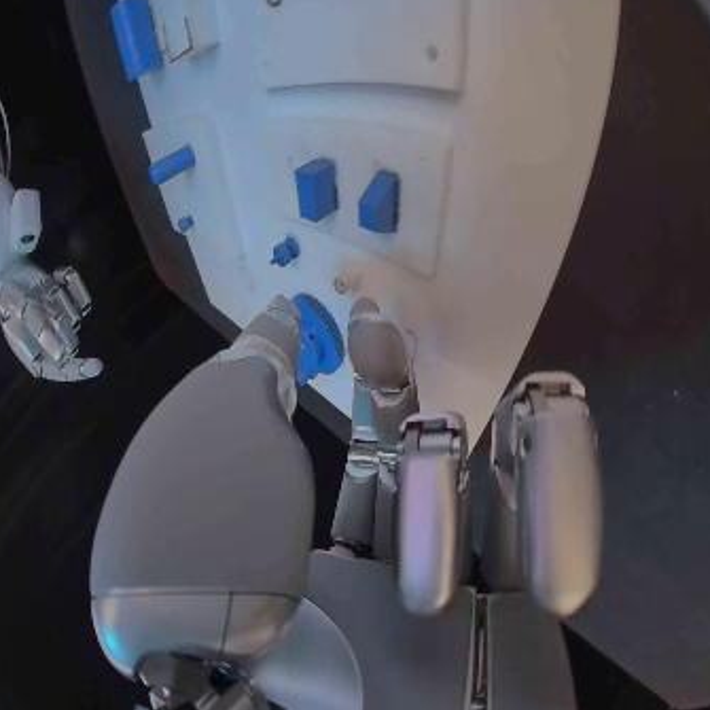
disc visible - Yes
